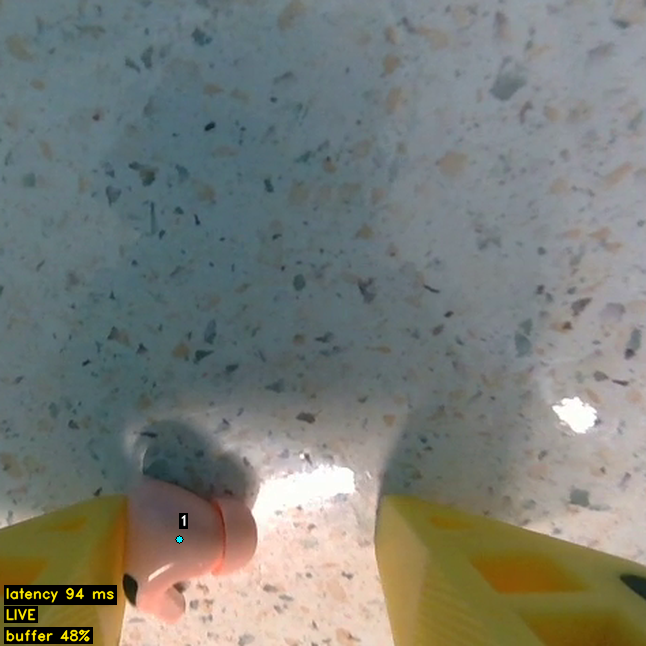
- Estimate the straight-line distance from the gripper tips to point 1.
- 15mm
